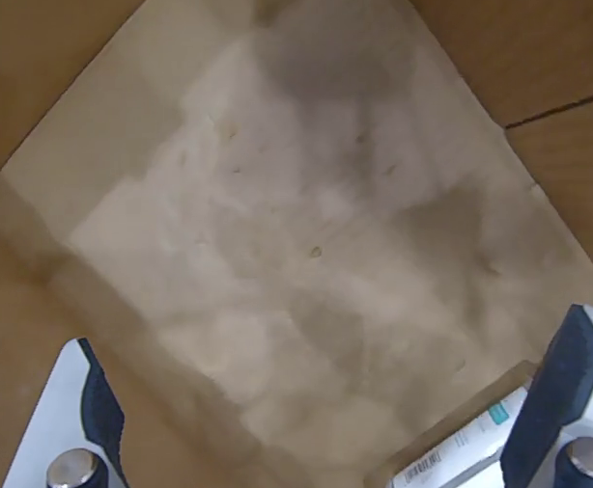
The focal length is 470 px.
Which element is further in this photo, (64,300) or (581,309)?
(64,300)

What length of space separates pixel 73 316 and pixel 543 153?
239mm

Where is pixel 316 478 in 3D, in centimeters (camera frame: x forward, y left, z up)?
(25.3, -0.9, -13.5)

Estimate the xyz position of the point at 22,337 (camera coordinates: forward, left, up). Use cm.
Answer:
(21.9, 12.4, -4.4)

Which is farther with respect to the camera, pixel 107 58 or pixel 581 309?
pixel 107 58

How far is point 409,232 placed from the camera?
0.224 metres

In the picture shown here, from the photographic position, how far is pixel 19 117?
0.723 feet

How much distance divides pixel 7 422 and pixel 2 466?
18mm

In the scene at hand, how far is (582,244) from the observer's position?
0.207 m

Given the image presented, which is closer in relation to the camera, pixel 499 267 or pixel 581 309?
pixel 581 309

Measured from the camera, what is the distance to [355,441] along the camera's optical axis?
0.805 ft

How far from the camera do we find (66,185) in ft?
0.802

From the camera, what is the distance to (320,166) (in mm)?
225

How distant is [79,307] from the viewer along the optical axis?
0.255m

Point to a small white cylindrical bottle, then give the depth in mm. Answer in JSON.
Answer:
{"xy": [460, 474], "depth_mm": 208}

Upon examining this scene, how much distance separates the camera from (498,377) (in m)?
0.228

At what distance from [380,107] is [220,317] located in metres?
0.131

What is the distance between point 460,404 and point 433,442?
0.086 feet
